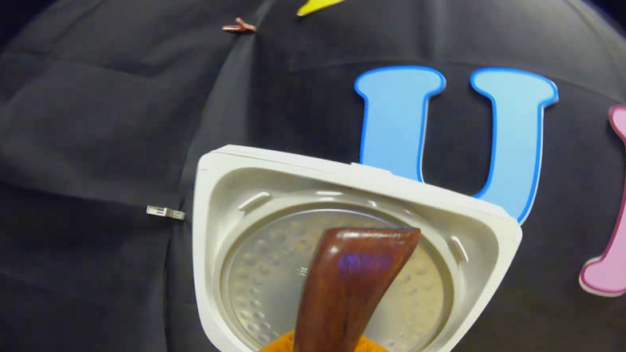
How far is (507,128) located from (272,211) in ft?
1.081

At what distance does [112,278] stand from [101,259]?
0.278 feet

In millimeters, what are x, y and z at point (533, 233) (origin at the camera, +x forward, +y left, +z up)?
(248, -306, -72)

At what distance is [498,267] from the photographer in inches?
5.34

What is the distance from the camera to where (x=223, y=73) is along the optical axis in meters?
0.722

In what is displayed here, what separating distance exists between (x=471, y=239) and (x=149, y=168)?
77.6 cm

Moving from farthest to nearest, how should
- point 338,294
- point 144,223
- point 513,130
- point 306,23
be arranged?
point 144,223, point 306,23, point 513,130, point 338,294

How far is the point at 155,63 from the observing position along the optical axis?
22.27 inches

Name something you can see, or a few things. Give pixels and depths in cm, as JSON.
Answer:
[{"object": "spoon", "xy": [344, 306], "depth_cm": 6.3}]

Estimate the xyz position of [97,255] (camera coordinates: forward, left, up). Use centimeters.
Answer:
(55.2, 68.2, -24.1)

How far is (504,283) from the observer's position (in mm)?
273

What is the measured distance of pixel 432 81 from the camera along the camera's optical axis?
355 millimetres

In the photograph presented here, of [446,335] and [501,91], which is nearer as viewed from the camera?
[446,335]

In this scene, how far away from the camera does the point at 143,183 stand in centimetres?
64.5

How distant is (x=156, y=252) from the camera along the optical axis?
0.671 meters

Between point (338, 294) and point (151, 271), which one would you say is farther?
point (151, 271)

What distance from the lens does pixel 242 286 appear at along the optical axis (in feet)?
0.568

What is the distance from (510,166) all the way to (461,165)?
2.93 inches
